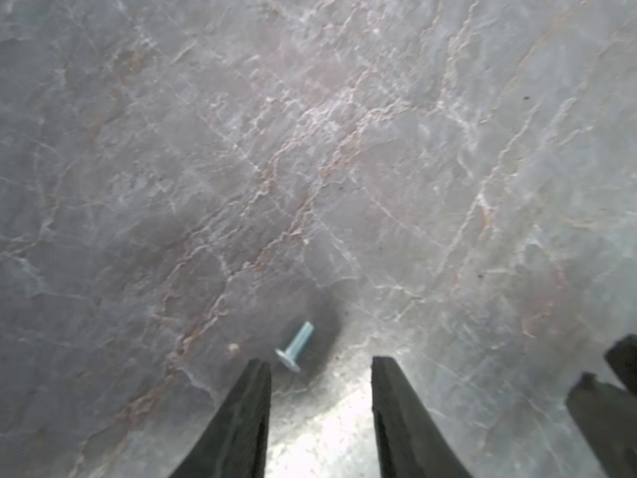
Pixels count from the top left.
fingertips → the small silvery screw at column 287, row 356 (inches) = 0.8
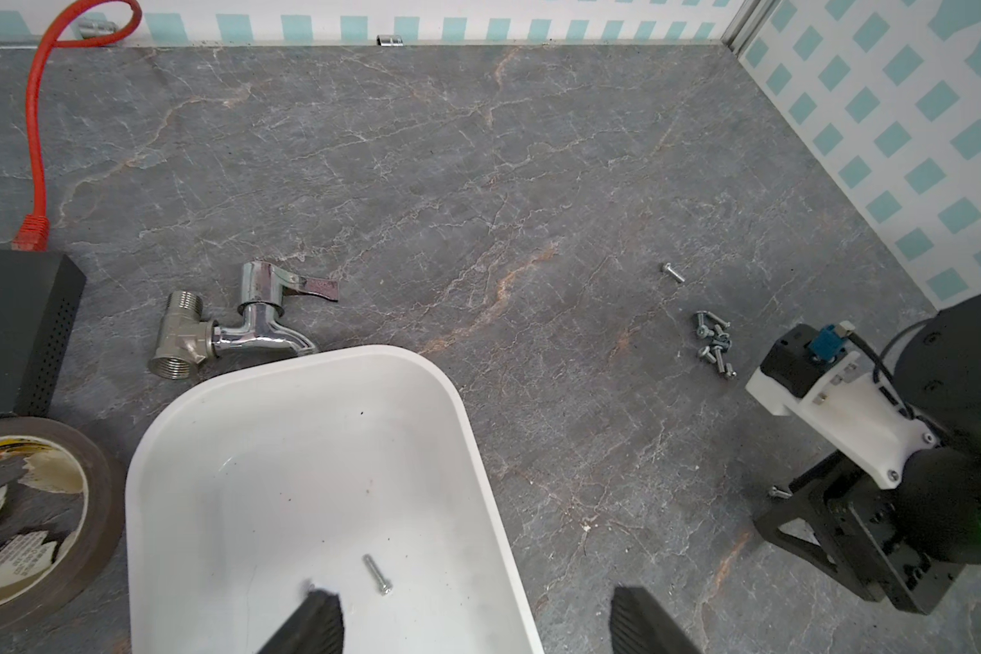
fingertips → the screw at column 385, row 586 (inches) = 7.0
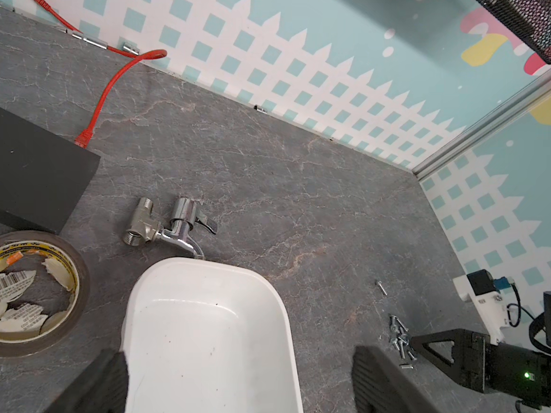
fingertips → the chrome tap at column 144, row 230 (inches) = 10.5
